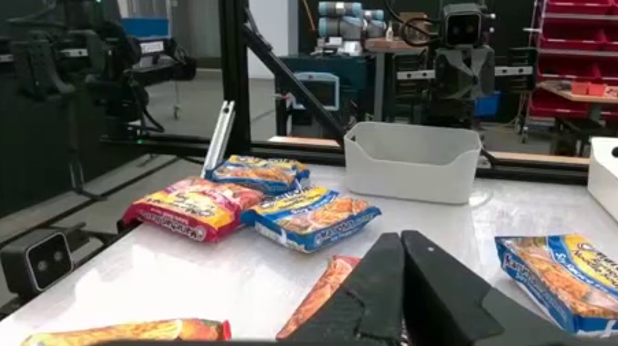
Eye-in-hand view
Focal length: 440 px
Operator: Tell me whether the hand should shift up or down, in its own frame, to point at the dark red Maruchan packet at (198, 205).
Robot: down
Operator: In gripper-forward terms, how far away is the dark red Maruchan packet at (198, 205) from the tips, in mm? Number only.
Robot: 362
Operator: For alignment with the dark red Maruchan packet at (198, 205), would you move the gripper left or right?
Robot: left
